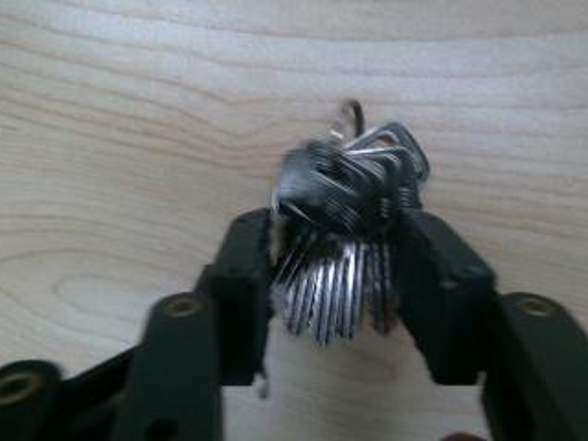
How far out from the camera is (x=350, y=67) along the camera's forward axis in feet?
0.34

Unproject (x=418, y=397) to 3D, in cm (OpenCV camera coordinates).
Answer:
(3.6, 5.1, 11.3)

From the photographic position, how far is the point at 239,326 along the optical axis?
0.07 m

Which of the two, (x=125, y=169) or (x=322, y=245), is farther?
(x=125, y=169)

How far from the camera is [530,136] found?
103mm

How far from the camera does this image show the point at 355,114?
106mm

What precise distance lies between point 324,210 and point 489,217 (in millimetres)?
50

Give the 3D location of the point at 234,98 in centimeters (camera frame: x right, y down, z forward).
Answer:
(-1.6, -3.3, 10.8)

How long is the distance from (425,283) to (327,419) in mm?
63

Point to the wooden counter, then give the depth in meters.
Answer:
(79, 118), 0.113 meters

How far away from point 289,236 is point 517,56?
0.07 m

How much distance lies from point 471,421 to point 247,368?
0.251ft

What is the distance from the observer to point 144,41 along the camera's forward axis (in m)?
0.11

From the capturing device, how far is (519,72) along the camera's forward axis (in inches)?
3.99

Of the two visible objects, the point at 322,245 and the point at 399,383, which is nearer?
the point at 322,245

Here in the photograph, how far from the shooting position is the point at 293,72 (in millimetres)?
106

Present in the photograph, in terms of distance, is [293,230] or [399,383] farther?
[399,383]

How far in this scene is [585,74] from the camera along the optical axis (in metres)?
0.10
